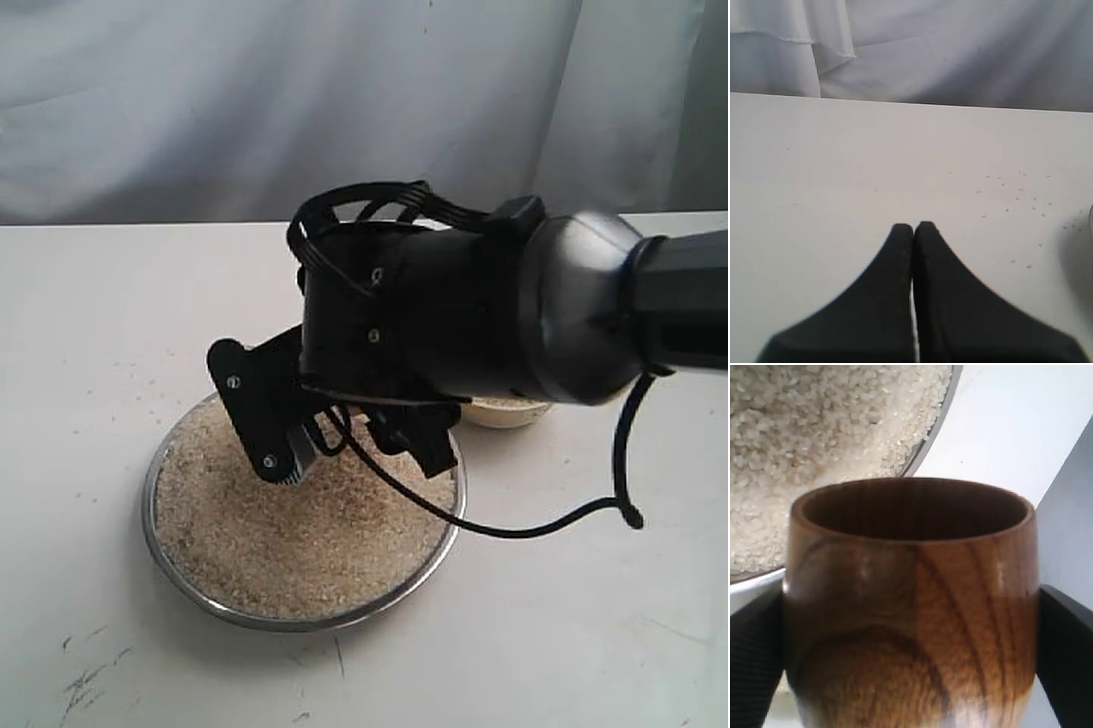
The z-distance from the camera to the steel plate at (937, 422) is 8.0 inches.
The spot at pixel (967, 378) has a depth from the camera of 10.1 inches.
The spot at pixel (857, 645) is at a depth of 3.1 inches.
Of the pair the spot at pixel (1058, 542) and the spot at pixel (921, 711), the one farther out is the spot at pixel (1058, 542).
